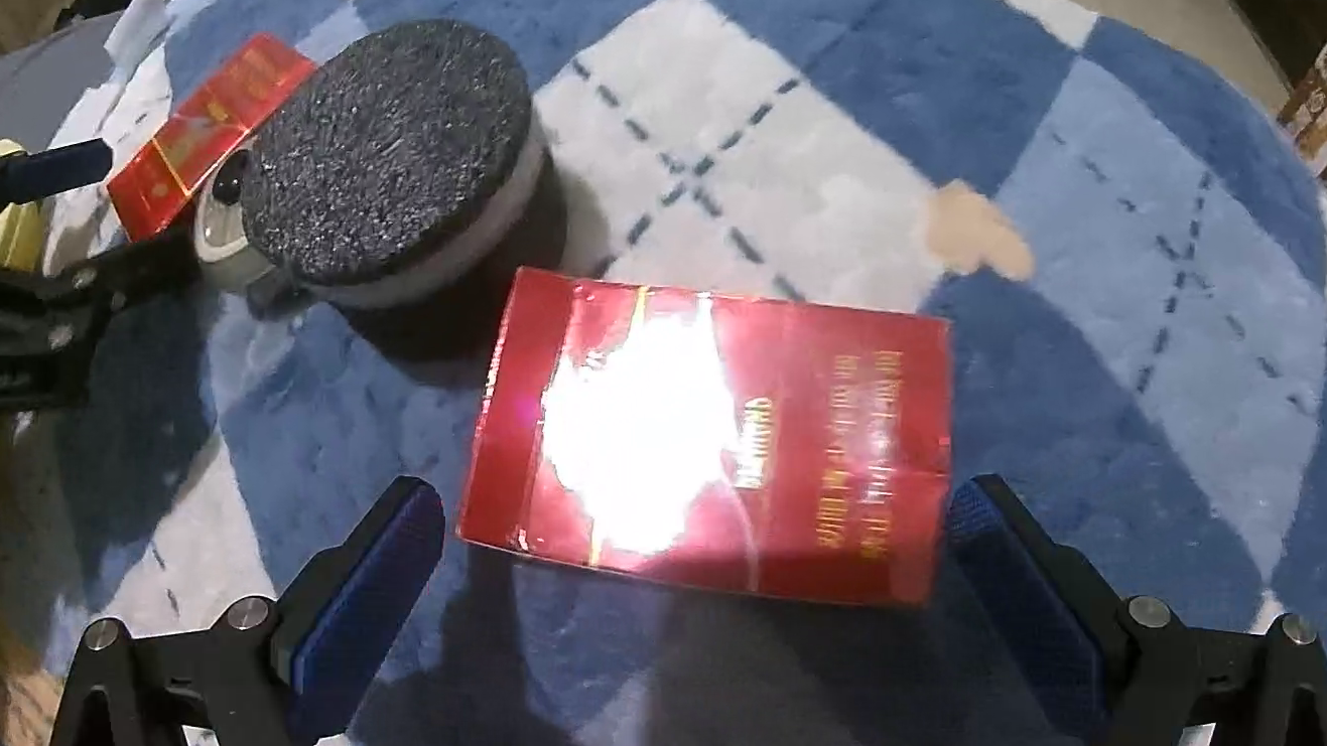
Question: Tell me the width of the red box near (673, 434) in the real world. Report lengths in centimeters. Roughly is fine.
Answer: To grasp the red box near (673, 434), the gripper must open about 6 centimeters.

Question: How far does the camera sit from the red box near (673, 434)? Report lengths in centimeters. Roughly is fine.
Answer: The depth of the red box near (673, 434) is 12 centimeters.

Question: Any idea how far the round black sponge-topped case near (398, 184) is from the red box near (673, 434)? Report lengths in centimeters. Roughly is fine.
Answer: A straight line from the round black sponge-topped case near (398, 184) to the red box near (673, 434) would be 8 centimeters long.

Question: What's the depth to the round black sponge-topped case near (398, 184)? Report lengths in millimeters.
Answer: The camera sees the round black sponge-topped case near (398, 184) at a depth of 134 millimeters.

